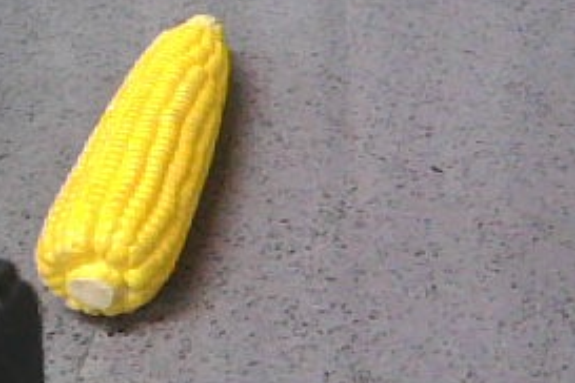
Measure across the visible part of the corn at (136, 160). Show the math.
True size ≈ 4.8 cm
Opposite edges: (89, 140), (202, 188)
Size in the image = √((202 − 89)² + (188 − 140)²) = 123 px
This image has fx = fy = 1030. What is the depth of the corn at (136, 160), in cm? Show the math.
Depth = focal length × true size ÷ size in the image = 1030 × 4.8 ÷ 123 = 40.2 cm
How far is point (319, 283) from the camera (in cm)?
40.1
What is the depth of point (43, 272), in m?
0.373
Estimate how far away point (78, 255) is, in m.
0.367
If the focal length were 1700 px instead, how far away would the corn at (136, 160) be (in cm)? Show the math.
Depth = focal length × true size ÷ size in the image = 1700 × 4.8 ÷ 123 = 66.3 cm
